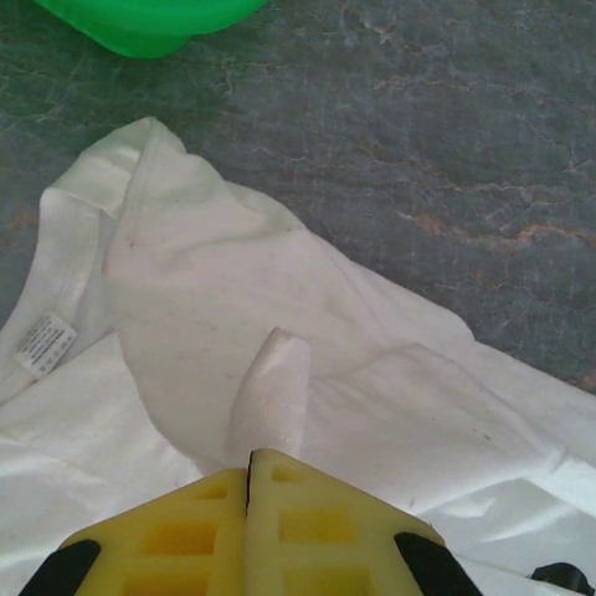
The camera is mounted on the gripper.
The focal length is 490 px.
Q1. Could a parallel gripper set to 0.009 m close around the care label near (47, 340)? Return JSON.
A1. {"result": false}

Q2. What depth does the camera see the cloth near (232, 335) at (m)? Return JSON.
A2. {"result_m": 0.253}

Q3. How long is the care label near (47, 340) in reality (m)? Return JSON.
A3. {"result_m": 0.030}

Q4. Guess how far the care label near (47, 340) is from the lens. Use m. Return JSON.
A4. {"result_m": 0.248}

